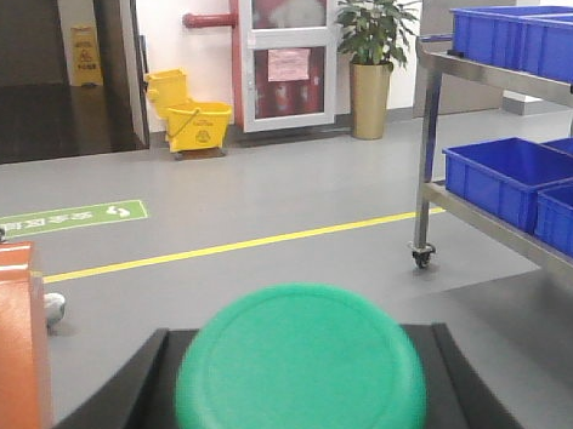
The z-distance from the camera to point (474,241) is 2.69 metres.
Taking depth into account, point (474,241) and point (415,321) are 0.75 metres apart.
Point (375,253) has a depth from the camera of 2.62 metres.
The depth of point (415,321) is 2.11 metres.
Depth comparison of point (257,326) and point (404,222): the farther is point (404,222).
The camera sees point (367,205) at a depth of 3.15 metres.
